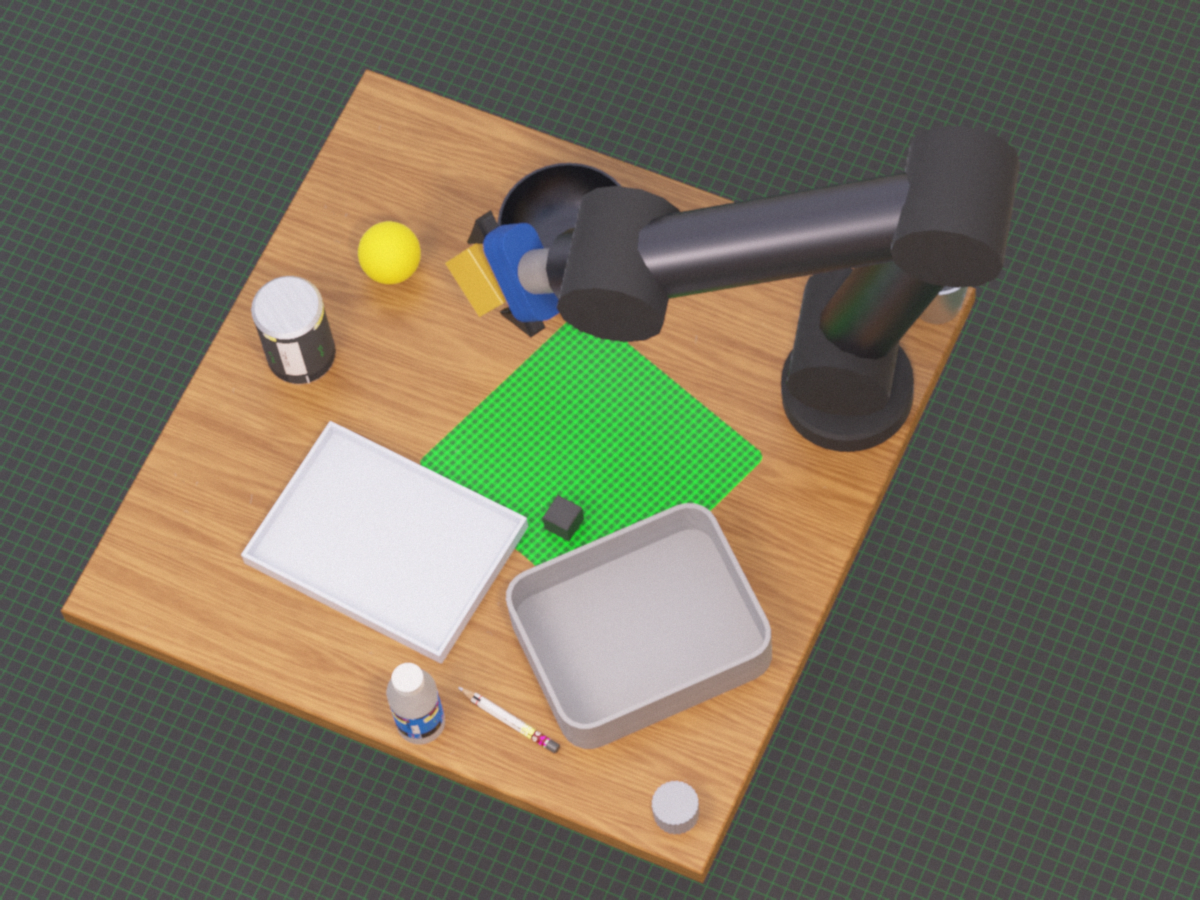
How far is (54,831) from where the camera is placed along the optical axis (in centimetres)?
454.5

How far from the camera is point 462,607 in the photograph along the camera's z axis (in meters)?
3.63

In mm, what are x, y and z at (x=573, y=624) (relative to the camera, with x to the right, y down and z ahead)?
(-27, 177, 3611)

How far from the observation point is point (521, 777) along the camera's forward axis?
3545 mm

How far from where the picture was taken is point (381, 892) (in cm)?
447.7

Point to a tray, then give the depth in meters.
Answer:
(385, 541), 3.668 meters

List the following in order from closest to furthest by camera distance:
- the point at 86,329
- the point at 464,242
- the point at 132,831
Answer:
the point at 464,242 → the point at 132,831 → the point at 86,329

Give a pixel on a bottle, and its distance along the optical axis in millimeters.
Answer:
[415, 704], 3491 millimeters

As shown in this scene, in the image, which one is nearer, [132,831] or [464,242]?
[464,242]

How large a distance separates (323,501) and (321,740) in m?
0.94

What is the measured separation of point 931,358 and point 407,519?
573mm

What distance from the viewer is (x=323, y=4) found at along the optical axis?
5082mm

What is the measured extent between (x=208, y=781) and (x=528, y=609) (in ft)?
3.49

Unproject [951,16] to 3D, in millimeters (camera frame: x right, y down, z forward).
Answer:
(494, -609, 4999)

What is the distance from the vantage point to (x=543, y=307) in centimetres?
356.5

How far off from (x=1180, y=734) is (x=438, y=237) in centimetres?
127.1

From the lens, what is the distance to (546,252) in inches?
138.43

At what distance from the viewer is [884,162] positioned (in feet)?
16.08

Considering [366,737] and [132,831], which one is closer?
[366,737]
